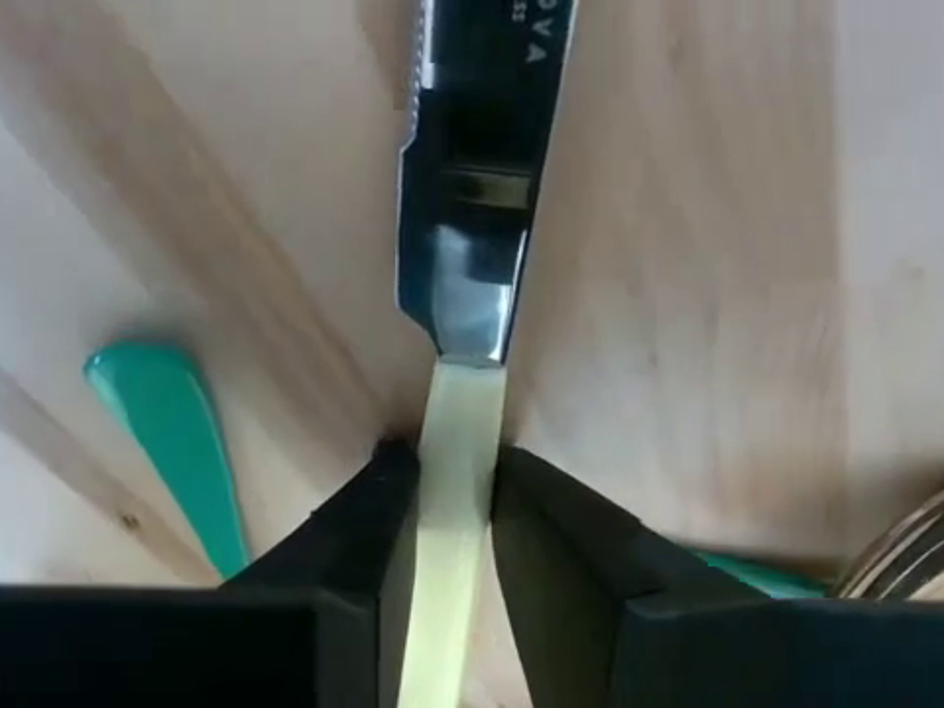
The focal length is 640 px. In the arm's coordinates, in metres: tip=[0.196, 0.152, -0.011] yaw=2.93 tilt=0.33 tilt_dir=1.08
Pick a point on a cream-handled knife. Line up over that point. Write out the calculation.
Cream-handled knife: at (457, 472)
Spot straight below the gripper: (458, 471)
Gap right in the picture ≈ 0.000 m
Gap up in the picture ≈ 0.016 m
Picture right, in the arm's axes = (cos(yaw), sin(yaw)) = (cos(2.93), sin(2.93)) = (-0.978, 0.210)
Picture up, in the arm's axes = (-sin(yaw), cos(yaw)) = (-0.210, -0.978)
Move = gap right * picture right + gap up * picture up = 0.000 * (-0.978, 0.210) + 0.016 * (-0.210, -0.978) = (-0.003, -0.016) m
Target = tip + move = (0.196, 0.152) + (-0.003, -0.016) = (0.193, 0.136) m
Distance to move = sqrt((-0.003)^2 + (-0.016)^2) = 0.016 m
Already lined up (within 0.02 m)? 0.016 < 0.02, so yes
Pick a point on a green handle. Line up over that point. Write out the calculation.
Green handle: at (174, 457)
Spot straight below the gripper: (458, 471)
Gap right in the picture ≈ -0.041 m
Gap up in the picture ≈ 0.016 m
Picture right, in the arm's axes = (cos(yaw), sin(yaw)) = (cos(2.93), sin(2.93)) = (-0.978, 0.210)
Picture up, in the arm's axes = (-sin(yaw), cos(yaw)) = (-0.210, -0.978)
Move = gap right * picture right + gap up * picture up = -0.041 * (-0.978, 0.210) + 0.016 * (-0.210, -0.978) = (0.037, -0.024) m
Target = tip + move = (0.196, 0.152) + (0.037, -0.024) = (0.233, 0.128) m
Distance to move = sqrt(0.037^2 + (-0.024)^2) = 0.044 m
Already lined up (within 0.02 m)? 0.044 >= 0.02, so no
